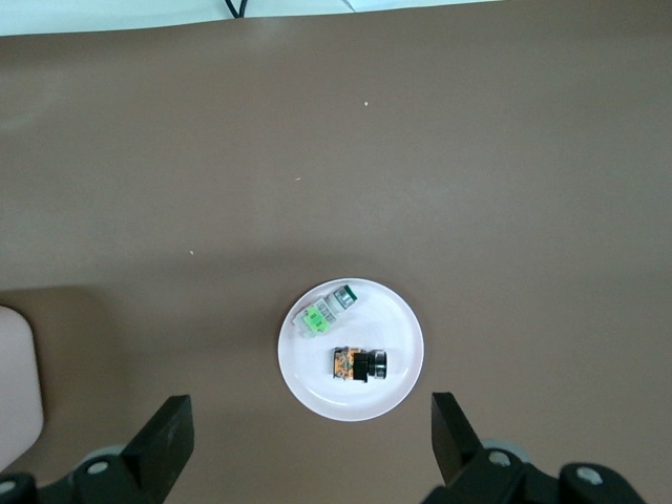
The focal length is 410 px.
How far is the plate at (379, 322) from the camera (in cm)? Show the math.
Actual size ≈ 18.5 cm
Edges: (278, 349), (423, 349)
Apparent size = 423 - 278 = 145 px
Distance from the camera = focal length × actual size / apparent size = 410 × 18.5 / 145 = 52.3 cm
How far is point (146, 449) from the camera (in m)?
0.11
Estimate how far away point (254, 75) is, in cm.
51.5
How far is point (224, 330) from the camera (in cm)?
53.0
